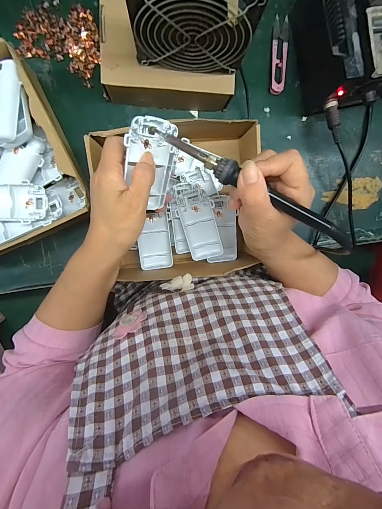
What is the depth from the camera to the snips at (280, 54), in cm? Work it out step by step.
Edge pixels: (284, 16), (277, 95)
True size across the line of sight: about 11.3 cm
Size in the image = sqrt((284 - 277)^2 + (95 - 16)^2) = 79 px
Focal length: about 260 px
Depth = focal length * true size / size in the image = 260 * 11.3 / 79 = 37.2 cm
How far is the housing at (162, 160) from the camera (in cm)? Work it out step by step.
Edge pixels: (150, 116), (150, 211)
True size across the line of sight: about 10.1 cm
Size in the image = 211 - 116 = 95 px
Depth = focal length * true size / size in the image = 260 * 10.1 / 95 = 27.6 cm
